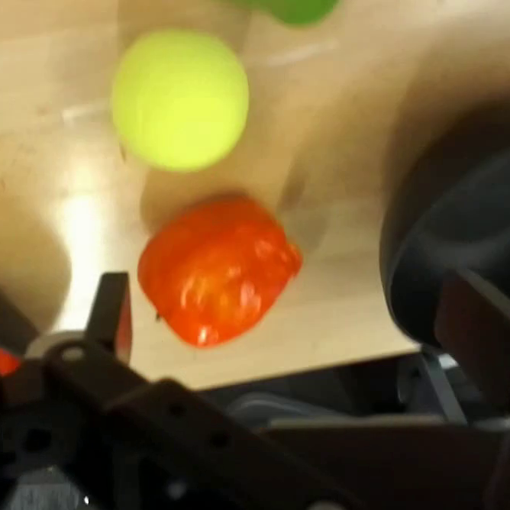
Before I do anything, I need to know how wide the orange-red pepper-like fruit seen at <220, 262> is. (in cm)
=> 8 centimetres
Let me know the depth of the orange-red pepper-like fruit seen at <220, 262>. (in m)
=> 0.28 metres
